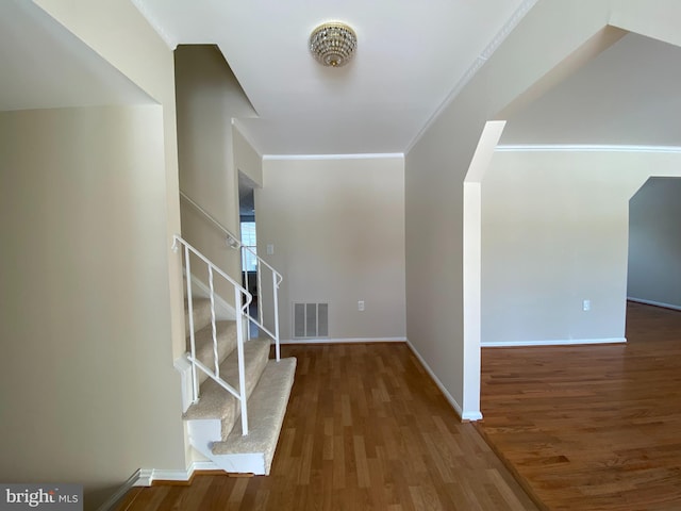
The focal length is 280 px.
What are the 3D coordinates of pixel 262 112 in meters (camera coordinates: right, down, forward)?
(-0.64, -1.16, 2.28)

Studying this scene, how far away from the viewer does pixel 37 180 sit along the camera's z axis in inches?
56.0

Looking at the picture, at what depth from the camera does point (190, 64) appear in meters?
2.20

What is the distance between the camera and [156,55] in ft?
4.44

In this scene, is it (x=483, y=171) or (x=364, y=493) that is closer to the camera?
(x=364, y=493)

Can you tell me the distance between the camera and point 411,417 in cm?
207

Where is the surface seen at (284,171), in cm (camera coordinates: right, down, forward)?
(-71, -106, 355)

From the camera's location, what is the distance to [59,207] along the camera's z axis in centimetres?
142

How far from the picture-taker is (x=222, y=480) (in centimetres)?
153

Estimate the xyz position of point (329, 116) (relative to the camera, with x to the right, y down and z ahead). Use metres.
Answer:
(-0.09, -1.17, 2.37)

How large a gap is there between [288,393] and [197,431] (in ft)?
2.84

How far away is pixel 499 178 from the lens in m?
3.28

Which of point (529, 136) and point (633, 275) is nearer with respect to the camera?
point (529, 136)

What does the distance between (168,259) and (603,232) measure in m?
4.48

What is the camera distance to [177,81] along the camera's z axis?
7.63 ft

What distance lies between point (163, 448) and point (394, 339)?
2.71 m

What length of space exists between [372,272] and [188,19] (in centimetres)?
288

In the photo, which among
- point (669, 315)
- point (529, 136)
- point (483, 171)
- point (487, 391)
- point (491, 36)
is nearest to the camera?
point (491, 36)

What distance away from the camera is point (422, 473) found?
1566mm

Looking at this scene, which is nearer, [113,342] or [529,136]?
[113,342]

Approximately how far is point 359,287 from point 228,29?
2.83 m

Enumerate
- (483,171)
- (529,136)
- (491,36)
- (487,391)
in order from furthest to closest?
1. (529,136)
2. (487,391)
3. (483,171)
4. (491,36)

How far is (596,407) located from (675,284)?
4.77m
